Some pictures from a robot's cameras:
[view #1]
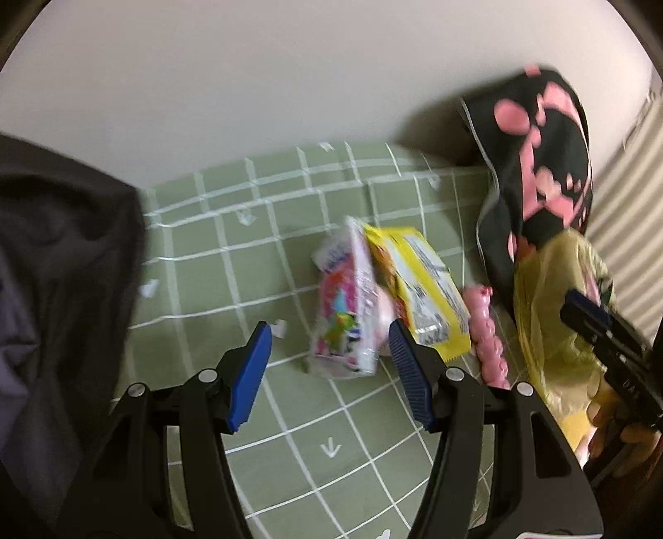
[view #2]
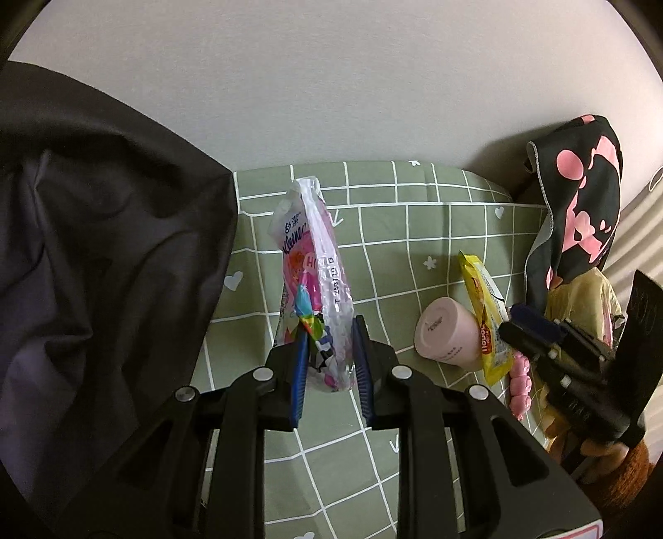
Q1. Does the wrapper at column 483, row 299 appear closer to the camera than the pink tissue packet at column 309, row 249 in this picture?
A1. No

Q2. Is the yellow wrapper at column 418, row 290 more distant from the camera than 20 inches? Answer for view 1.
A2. No

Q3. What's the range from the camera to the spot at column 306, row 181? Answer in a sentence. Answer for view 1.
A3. Along the camera's viewing axis, the spot at column 306, row 181 is 9 inches out.

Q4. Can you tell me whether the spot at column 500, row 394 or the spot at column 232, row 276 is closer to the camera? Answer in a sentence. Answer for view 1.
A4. Weighing the spot at column 500, row 394 against the spot at column 232, row 276 for camera distance, the nearer is the spot at column 500, row 394.

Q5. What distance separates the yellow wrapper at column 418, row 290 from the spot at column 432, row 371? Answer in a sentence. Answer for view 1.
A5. A string stretched from the yellow wrapper at column 418, row 290 to the spot at column 432, row 371 would measure 4 inches.

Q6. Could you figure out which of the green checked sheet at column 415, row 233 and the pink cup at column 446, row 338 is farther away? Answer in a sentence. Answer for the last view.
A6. Comparing the pink cup at column 446, row 338 and the green checked sheet at column 415, row 233, the more distant object is the green checked sheet.

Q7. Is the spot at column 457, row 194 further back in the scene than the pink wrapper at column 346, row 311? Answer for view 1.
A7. Yes

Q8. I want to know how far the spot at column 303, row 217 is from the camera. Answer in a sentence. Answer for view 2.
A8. Measured from the camera, the spot at column 303, row 217 is 5 inches away.

